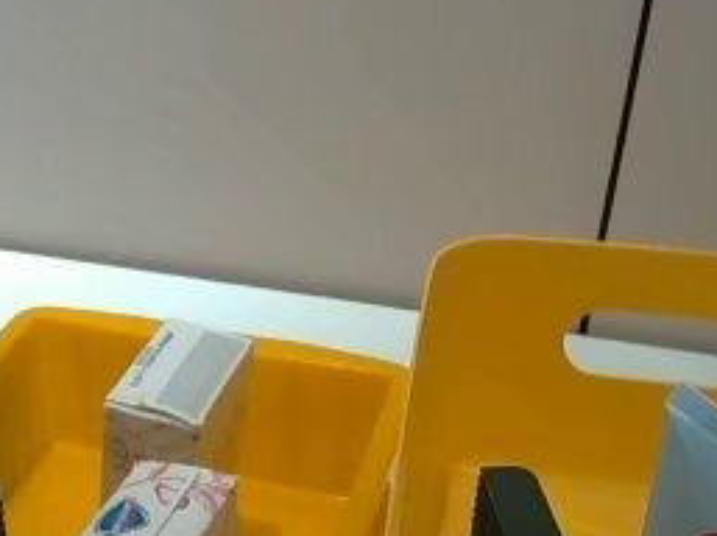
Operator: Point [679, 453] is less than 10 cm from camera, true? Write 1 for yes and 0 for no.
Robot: 0
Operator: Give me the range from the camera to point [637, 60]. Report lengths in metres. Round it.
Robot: 0.52 m
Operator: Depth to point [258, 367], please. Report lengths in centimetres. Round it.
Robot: 45 cm
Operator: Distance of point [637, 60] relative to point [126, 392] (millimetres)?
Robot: 297 mm
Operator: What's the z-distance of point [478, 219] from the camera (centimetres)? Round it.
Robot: 58 cm
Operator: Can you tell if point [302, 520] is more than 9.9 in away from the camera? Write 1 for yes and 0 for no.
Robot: 1
